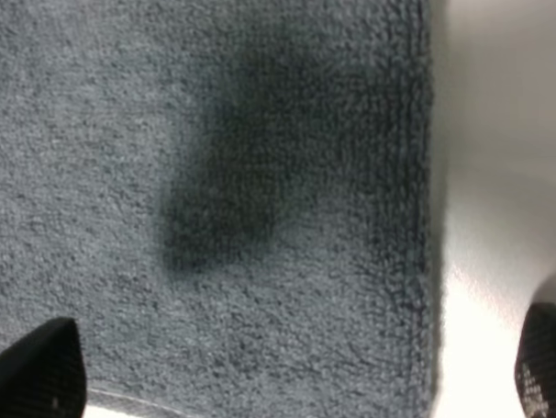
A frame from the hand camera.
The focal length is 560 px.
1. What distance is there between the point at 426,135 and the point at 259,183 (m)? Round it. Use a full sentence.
In the real scene, the point at 426,135 and the point at 259,183 are separated by 0.04 meters, point to point.
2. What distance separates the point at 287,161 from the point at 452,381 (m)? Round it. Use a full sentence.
The Euclidean distance from the point at 287,161 to the point at 452,381 measures 0.06 meters.
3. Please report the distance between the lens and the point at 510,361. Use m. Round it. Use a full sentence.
The point at 510,361 lies at roughly 0.12 meters from the camera.
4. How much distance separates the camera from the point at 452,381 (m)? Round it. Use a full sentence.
The image puts the point at 452,381 at a depth of 0.13 meters.
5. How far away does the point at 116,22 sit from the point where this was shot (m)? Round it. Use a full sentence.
The distance between the lens and the point at 116,22 is 0.13 meters.
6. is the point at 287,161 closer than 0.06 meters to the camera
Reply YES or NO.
NO
